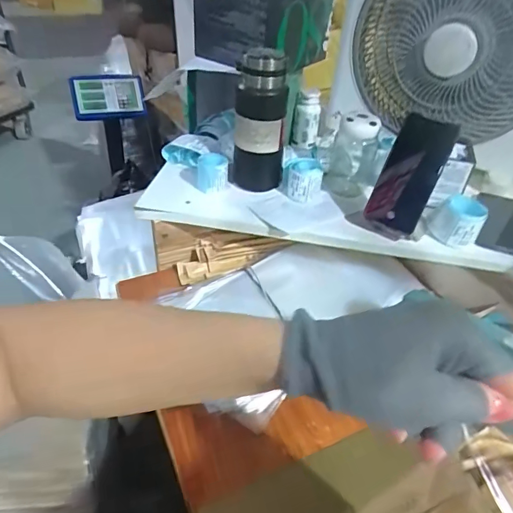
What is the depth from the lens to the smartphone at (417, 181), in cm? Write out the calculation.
Edges: (436, 120), (385, 226)
Real span across the line of sight ≈ 17.0 cm
Span in the image = √((436 - 385)² + (226 - 120)²) = 118 px
Focal length ≈ 420 px
Distance from the camera = focal length × real span / span in the image = 420 × 17.0 / 118 = 60.5 cm
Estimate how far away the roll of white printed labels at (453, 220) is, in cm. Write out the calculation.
Edges: (426, 219), (487, 219)
Real span across the line of sight ≈ 9.1 cm
Span in the image = 487 - 426 = 61 px
Distance from the camera = focal length × real span / span in the image = 420 × 9.1 / 61 = 62.7 cm
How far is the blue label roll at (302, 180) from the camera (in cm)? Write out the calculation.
Edges: (303, 157), (302, 203)
Real span across the line of sight ≈ 7.7 cm
Span in the image = √((303 - 302)² + (203 - 157)²) = 46 px
Distance from the camera = focal length × real span / span in the image = 420 × 7.7 / 46 = 70.3 cm
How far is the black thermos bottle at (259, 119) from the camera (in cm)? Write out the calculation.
Edges: (266, 48), (253, 192)
Real span across the line of sight ≈ 23.2 cm
Span in the image = √((266 - 253)² + (192 - 48)²) = 145 px
Distance from the camera = focal length × real span / span in the image = 420 × 23.2 / 145 = 67.2 cm
